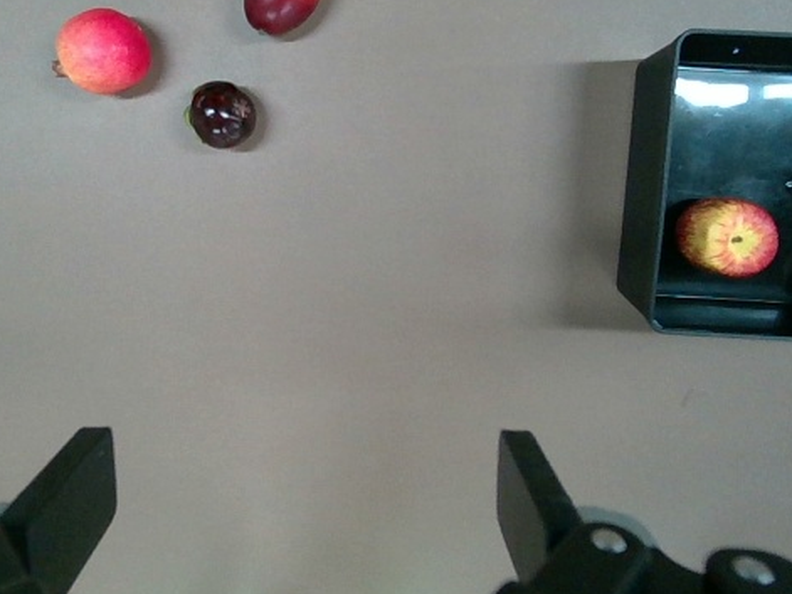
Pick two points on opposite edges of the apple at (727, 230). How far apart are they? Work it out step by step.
True size ≈ 6.6 cm
Opposite edges: (727, 199), (727, 276)
Size in the image = 276 - 199 = 77 px
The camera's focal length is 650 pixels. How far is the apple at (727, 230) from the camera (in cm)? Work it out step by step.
Distance from the camera = focal length · true size / size in the image = 650 · 6.6 / 77 = 55.7 cm
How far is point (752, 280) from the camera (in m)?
0.614
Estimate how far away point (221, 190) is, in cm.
63.4
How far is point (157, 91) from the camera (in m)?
0.627
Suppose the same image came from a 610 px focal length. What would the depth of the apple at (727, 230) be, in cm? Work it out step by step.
Distance from the camera = focal length · true size / size in the image = 610 · 6.6 / 77 = 52.3 cm
